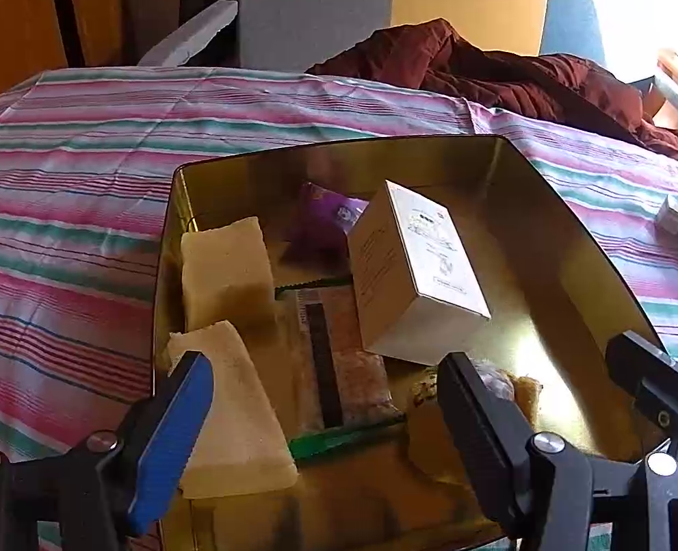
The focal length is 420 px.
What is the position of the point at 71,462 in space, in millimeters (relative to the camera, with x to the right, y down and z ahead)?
(-54, 40, 68)

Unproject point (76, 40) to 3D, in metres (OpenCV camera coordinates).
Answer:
(-0.733, -0.647, 0.872)

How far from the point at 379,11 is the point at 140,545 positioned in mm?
1040

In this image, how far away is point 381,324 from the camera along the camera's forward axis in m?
0.215

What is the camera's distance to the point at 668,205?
13.50 inches

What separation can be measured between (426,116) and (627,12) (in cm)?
87.8

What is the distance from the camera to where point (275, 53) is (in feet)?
3.097

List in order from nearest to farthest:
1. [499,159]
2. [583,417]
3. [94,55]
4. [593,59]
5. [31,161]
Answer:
[583,417] → [499,159] → [31,161] → [593,59] → [94,55]

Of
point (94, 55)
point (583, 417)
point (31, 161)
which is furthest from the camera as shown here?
point (94, 55)

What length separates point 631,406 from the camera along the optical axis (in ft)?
0.727

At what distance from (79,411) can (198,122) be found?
33.2 centimetres

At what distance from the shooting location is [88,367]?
0.774 feet

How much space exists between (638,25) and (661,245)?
88.8cm

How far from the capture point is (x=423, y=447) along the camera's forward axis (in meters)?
0.187

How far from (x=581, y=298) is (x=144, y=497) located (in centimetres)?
29.4

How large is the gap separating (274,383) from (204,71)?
47.8 cm

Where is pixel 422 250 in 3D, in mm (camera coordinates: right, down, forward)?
(44, -13, 221)

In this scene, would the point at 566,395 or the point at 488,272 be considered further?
the point at 488,272

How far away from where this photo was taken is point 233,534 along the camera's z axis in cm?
18.1

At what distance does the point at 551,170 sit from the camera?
1.308 ft

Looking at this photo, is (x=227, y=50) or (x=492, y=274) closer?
(x=492, y=274)

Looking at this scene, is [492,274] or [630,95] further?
[630,95]

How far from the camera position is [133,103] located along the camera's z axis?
1.518 ft
